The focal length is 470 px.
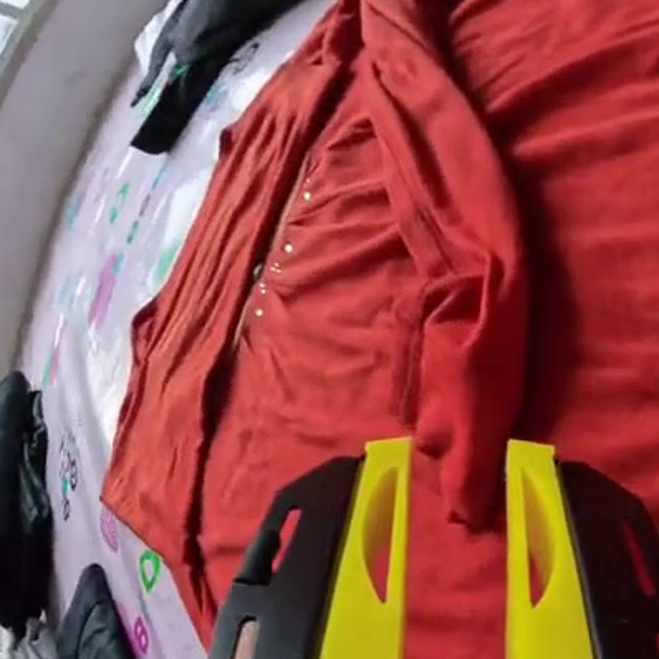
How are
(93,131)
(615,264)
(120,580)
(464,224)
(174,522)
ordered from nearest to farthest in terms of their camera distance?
(615,264), (464,224), (174,522), (120,580), (93,131)

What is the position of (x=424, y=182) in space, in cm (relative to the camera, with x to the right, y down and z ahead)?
(6.1, -10.2, 31.4)

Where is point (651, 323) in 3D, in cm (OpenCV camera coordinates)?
(15.6, -1.1, 19.5)

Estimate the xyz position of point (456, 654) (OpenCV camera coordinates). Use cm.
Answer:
(6.6, 18.1, 21.0)

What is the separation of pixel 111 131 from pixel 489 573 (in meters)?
2.01

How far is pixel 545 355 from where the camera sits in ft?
0.76

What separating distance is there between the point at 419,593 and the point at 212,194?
0.58 meters

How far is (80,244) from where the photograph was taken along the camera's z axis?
147.5 cm

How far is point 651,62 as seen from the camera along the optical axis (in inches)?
9.33

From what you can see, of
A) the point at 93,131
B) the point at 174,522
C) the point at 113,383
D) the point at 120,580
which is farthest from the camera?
the point at 93,131

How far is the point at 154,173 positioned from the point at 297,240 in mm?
690

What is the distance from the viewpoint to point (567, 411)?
211 millimetres

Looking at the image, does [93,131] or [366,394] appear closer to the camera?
[366,394]

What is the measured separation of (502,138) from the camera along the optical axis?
304 millimetres

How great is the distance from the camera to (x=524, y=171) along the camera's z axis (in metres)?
0.28

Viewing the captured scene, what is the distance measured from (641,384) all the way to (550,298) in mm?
73

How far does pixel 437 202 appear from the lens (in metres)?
0.30

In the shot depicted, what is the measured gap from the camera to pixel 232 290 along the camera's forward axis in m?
0.51

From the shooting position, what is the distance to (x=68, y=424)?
1.07 metres

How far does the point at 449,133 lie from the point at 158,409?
46.3 centimetres

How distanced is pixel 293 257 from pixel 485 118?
0.20 metres

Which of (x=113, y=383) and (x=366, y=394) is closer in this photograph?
(x=366, y=394)

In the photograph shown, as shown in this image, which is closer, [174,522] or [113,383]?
[174,522]
